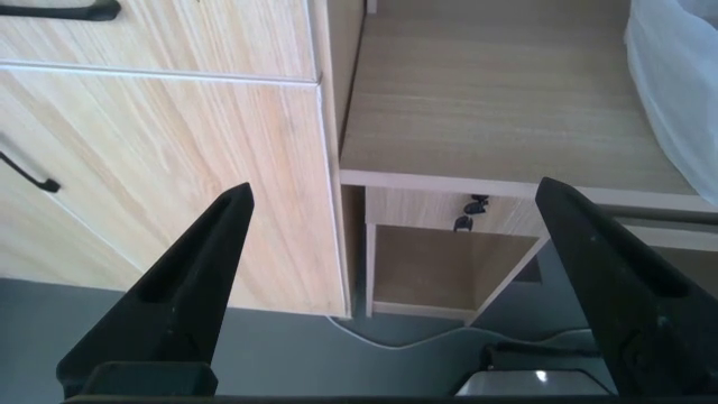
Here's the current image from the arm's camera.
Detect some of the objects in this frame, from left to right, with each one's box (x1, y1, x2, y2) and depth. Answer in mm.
wooden drawer unit: [0, 0, 317, 81]; 304 mm
light wood cabinet: [0, 70, 343, 314]; 462 mm
light wood cabinet: [0, 164, 141, 290]; 788 mm
light wood cabinet: [340, 0, 718, 323]; 478 mm
wooden drawer unit: [366, 187, 545, 237]; 504 mm
wooden drawer unit: [367, 224, 545, 321]; 981 mm
white plastic bag: [626, 0, 718, 205]; 410 mm

